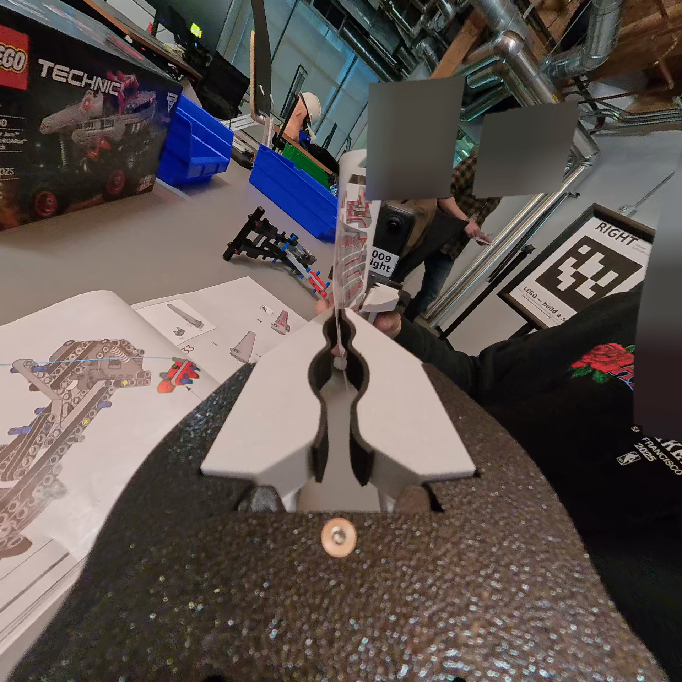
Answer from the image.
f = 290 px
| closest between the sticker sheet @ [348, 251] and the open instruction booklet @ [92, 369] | the sticker sheet |
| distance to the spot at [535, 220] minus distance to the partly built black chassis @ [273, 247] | 3.0 m |
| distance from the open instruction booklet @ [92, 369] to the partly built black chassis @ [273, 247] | 0.3 m |
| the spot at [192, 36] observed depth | 3.3 m |
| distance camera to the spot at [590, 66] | 2.4 m |
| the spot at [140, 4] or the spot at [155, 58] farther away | the spot at [140, 4] |
